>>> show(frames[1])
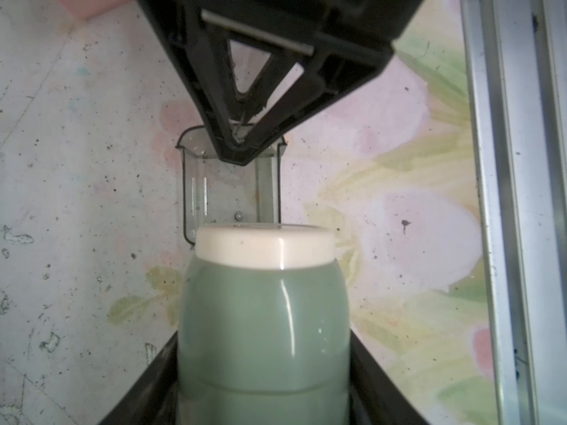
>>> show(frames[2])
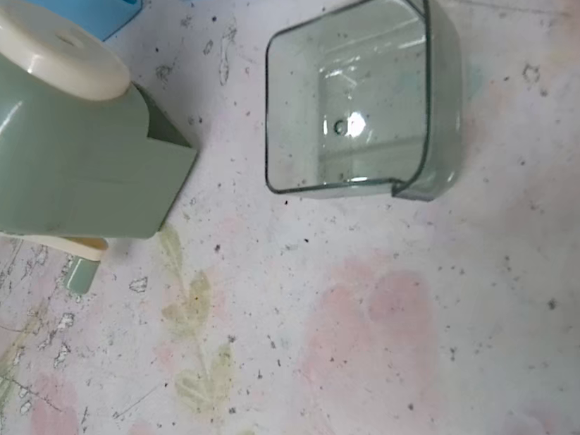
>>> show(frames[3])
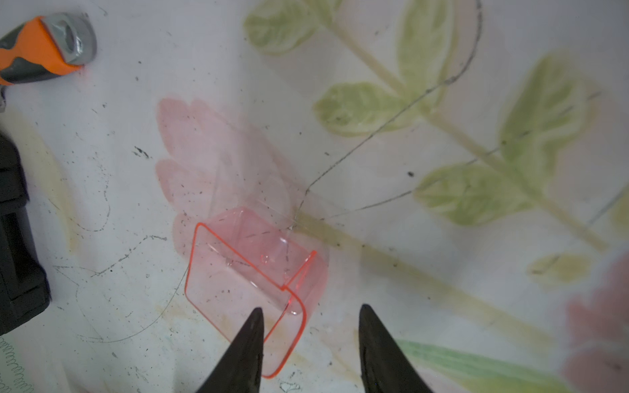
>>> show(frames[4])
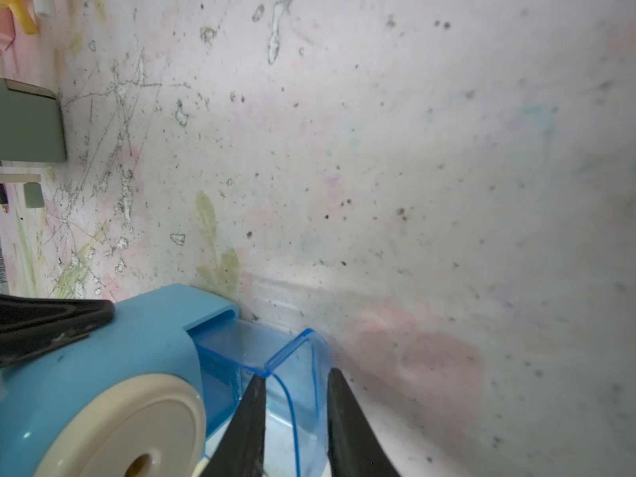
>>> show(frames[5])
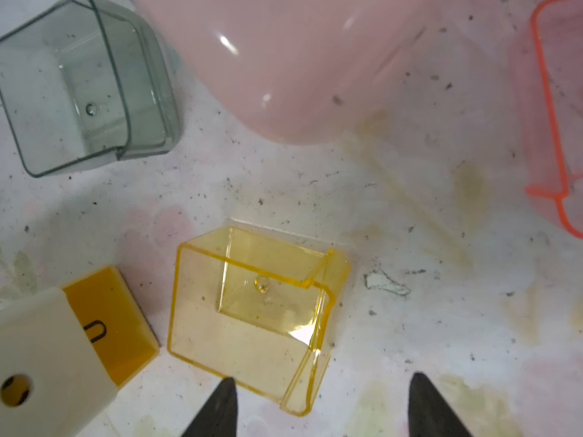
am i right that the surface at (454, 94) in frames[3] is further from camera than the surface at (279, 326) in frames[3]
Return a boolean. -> False
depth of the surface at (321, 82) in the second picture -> From where the picture was taken, the surface at (321, 82) in the second picture is about 18.1 centimeters away.
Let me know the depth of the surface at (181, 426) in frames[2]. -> From where the picture was taken, the surface at (181, 426) in frames[2] is about 21.6 centimeters away.
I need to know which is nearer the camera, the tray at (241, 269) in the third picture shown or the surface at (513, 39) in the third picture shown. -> Between the tray at (241, 269) in the third picture shown and the surface at (513, 39) in the third picture shown, the one more in the foreground is the surface at (513, 39) in the third picture shown.
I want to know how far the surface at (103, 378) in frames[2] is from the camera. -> The z-distance from the camera to the surface at (103, 378) in frames[2] is 25.2 centimeters.
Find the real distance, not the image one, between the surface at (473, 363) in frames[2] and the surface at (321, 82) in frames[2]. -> The surface at (321, 82) in frames[2] lies at a distance from the surface at (473, 363) in frames[2] of about 10.7 centimeters.
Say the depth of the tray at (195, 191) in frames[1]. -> The depth of the tray at (195, 191) in frames[1] is 14.6 centimeters.
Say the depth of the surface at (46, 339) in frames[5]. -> Measured from the camera, the surface at (46, 339) in frames[5] is 12.5 centimeters away.
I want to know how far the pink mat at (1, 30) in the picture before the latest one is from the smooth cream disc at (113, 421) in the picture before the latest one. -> The distance of the pink mat at (1, 30) in the picture before the latest one from the smooth cream disc at (113, 421) in the picture before the latest one is about 38.3 centimeters.
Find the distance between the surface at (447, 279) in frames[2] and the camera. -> From the lens, the surface at (447, 279) in frames[2] is about 14.9 centimeters away.
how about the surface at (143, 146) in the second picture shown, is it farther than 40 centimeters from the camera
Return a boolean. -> False
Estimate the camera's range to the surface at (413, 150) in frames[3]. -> From the lens, the surface at (413, 150) in frames[3] is about 8.4 centimeters away.
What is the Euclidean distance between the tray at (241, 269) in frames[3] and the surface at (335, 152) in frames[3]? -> The 3D distance between the tray at (241, 269) in frames[3] and the surface at (335, 152) in frames[3] comes to 9.1 centimeters.
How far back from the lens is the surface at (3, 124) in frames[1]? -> Seen from the camera, the surface at (3, 124) in frames[1] lies at a depth of 14.0 centimeters.
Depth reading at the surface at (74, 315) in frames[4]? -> The distance between the lens and the surface at (74, 315) in frames[4] is 9.6 centimeters.
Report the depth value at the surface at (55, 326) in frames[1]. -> The z-distance from the camera to the surface at (55, 326) in frames[1] is 13.8 centimeters.
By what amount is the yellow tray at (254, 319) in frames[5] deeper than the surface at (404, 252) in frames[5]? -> The extra depth of the yellow tray at (254, 319) in frames[5] over the surface at (404, 252) in frames[5] is 2.7 centimeters.
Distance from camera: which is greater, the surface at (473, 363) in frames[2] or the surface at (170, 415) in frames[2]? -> Depth comparison of the surface at (473, 363) in frames[2] and the surface at (170, 415) in frames[2]: the farther is the surface at (170, 415) in frames[2].
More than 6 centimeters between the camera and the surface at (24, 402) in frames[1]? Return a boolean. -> True
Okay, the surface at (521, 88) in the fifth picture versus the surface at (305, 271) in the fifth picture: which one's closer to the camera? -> From the camera's viewpoint, the closer of the surface at (521, 88) in the fifth picture and the surface at (305, 271) in the fifth picture is the surface at (521, 88) in the fifth picture.
